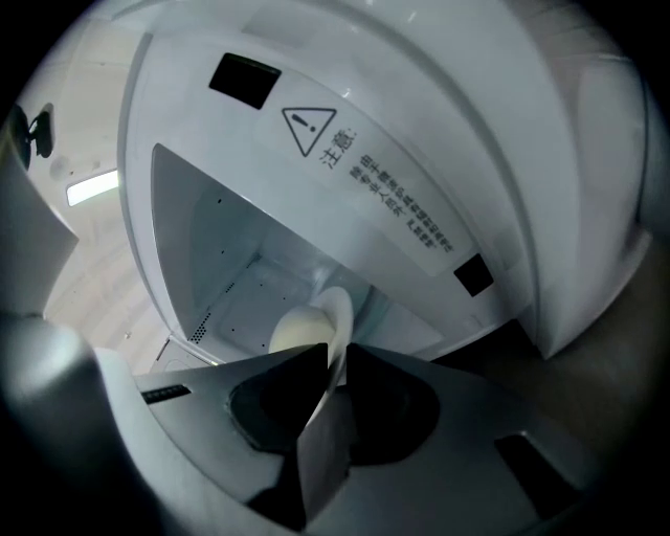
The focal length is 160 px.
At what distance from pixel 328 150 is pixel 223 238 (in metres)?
0.231

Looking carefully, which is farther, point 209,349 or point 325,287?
point 325,287

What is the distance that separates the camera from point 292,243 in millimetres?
369

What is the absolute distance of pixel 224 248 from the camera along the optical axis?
0.218 meters

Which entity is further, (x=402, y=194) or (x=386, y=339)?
(x=386, y=339)

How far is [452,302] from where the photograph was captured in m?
0.060

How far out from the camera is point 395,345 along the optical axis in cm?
11.7

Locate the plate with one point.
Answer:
(338, 314)

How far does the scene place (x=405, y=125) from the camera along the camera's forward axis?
0.082 feet

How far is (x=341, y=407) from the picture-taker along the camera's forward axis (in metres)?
0.157

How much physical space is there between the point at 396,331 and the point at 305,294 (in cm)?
30.6

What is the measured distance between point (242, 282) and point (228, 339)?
127mm

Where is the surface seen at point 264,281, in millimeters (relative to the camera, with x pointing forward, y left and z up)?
(356, 174, -36)

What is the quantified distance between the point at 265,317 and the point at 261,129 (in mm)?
335

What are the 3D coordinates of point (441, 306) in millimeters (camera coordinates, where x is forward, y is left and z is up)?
(63, -47, -18)

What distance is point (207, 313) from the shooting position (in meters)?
0.226

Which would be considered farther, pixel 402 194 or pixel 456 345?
pixel 456 345

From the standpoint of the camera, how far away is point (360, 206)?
4.1cm
